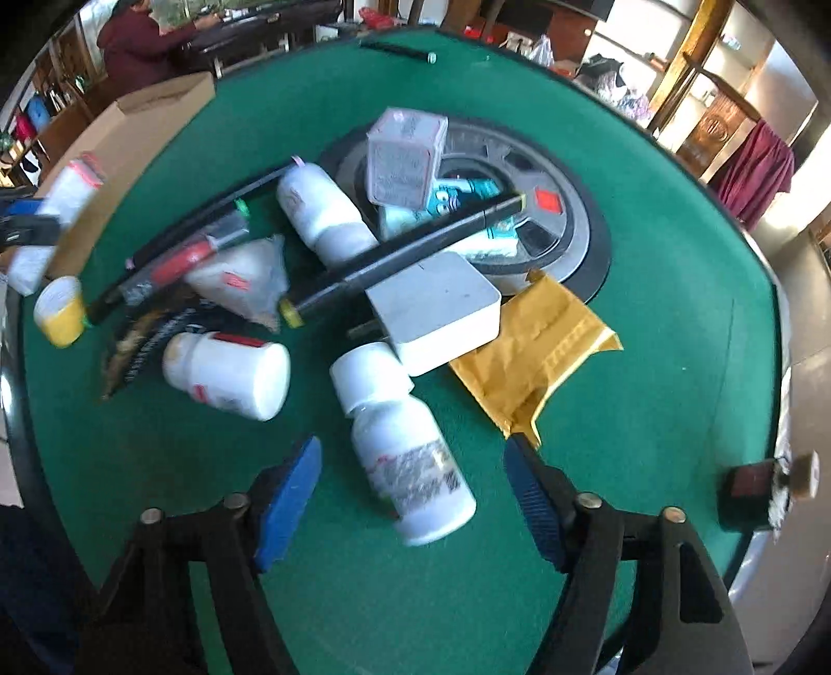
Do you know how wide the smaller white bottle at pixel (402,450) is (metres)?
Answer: 0.033
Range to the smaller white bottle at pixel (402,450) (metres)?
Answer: 0.112
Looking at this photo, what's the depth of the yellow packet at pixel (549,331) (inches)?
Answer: 5.5
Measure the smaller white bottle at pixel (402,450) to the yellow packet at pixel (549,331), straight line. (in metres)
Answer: 0.087
